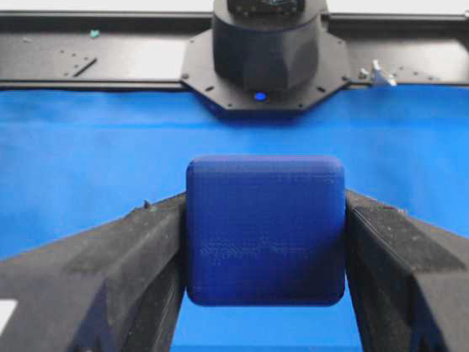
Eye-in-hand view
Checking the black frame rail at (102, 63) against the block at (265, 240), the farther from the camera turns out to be the black frame rail.
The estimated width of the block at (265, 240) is 4cm.
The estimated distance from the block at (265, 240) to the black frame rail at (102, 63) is 62cm.
